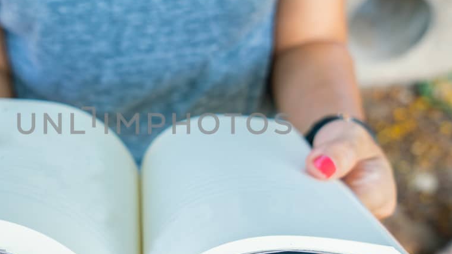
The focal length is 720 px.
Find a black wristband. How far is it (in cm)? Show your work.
Location: (333, 118)
Endpoints: (307, 131), (371, 127)
Apparent size = sqrt((371 - 307)^2 + (131 - 127)^2) = 64 px
Physical size ≈ 3.9 cm
Distance from the camera = focal length * physical size / apparent size = 720 * 3.9 / 64 = 43.9 cm
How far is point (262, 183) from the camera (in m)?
0.37
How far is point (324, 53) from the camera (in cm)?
52.7
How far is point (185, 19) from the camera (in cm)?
49.5
